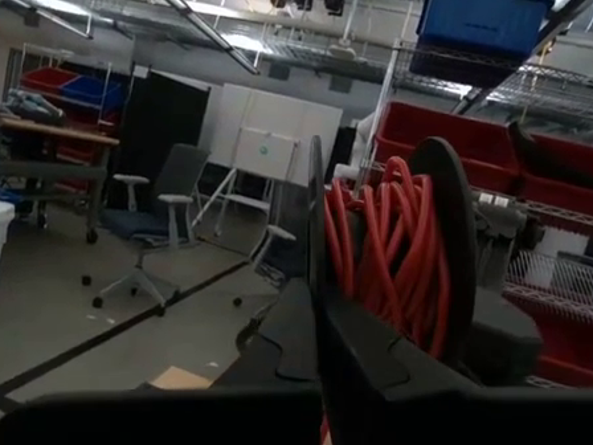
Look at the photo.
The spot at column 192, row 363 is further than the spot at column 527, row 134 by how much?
Around 50 cm deeper.
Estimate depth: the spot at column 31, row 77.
Estimated at 458 cm.
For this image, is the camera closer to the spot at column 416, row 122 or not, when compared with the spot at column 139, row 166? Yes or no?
yes
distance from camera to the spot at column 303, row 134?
I'd estimate 499 cm.
